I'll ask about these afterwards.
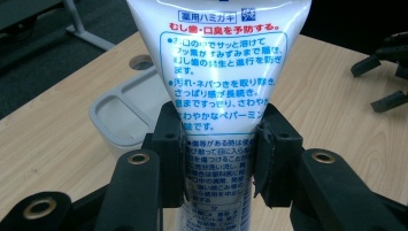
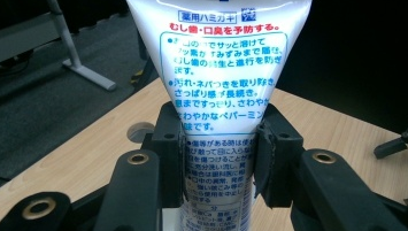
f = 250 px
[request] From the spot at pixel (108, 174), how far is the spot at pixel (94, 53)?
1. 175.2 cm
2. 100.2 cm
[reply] 1
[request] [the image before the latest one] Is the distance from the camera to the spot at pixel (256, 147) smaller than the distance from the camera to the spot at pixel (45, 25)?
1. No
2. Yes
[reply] 2
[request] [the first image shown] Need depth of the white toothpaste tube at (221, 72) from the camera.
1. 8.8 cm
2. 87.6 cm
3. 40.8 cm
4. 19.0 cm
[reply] 1
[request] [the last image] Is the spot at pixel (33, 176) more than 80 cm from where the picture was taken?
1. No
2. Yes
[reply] 1
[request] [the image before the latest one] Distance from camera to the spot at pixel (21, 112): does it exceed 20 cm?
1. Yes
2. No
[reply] 1
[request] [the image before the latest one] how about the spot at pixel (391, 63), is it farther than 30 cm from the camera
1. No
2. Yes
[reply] 2
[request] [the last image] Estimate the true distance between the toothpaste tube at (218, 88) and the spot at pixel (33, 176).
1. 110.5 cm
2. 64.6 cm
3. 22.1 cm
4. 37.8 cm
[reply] 4
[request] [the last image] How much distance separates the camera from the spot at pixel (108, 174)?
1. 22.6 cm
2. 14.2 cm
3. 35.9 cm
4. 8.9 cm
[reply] 3
